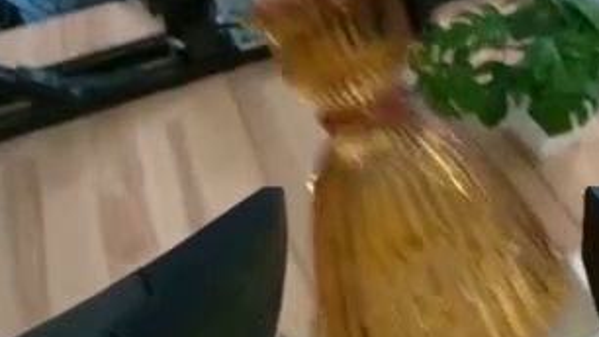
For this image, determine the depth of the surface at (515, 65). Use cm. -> about 46.2 cm
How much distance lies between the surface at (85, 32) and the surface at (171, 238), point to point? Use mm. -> about 316 mm
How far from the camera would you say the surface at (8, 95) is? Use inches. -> about 24.1 in
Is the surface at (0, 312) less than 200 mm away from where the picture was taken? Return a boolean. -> false
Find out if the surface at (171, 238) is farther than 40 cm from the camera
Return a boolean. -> true
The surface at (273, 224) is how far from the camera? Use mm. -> about 94 mm
